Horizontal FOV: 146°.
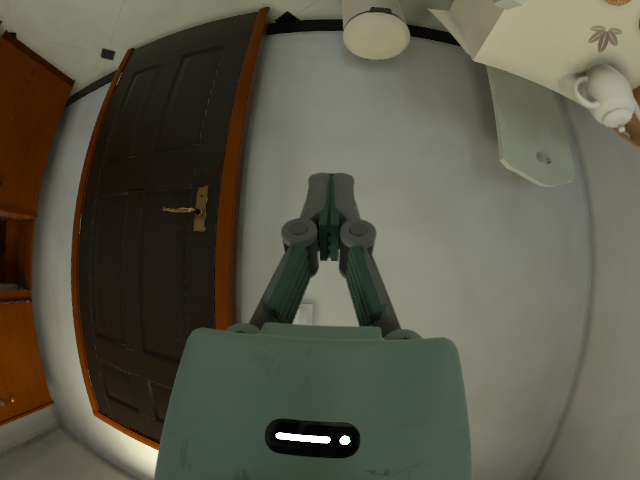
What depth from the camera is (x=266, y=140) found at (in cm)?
86.7

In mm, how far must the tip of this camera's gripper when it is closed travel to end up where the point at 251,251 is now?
742

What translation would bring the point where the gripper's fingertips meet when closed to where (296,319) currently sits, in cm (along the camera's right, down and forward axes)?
(-8.3, 27.9, 65.8)

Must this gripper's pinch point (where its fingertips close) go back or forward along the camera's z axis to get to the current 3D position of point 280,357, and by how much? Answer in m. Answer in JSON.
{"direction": "back", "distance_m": 0.082}

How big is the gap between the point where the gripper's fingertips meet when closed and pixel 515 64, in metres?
0.575

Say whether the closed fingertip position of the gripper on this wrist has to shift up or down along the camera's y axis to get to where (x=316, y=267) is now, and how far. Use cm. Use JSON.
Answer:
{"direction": "down", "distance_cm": 3.2}

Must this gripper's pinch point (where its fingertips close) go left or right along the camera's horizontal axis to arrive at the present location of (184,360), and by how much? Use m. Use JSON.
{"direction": "left", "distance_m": 0.039}

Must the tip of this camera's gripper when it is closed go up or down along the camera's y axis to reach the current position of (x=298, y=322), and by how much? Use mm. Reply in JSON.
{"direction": "down", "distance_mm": 290}

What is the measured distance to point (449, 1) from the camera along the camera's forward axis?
2.187 ft

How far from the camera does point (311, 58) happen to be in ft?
2.930

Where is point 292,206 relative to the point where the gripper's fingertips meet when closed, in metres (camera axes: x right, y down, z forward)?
(-0.099, -0.094, 0.705)

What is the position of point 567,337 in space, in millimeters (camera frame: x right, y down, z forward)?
(1182, 466, 715)

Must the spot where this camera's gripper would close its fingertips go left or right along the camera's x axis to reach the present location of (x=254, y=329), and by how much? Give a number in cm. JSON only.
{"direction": "left", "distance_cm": 2.6}

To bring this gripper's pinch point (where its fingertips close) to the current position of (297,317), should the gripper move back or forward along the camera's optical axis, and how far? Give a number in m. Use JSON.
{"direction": "forward", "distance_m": 0.658}

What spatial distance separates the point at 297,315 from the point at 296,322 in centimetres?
2.5

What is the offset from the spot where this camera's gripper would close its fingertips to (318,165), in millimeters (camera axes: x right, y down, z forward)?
(-11, -239, 712)

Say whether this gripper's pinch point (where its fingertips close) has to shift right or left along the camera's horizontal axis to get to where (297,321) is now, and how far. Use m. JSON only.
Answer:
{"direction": "left", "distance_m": 0.080}

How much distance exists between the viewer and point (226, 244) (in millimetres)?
715
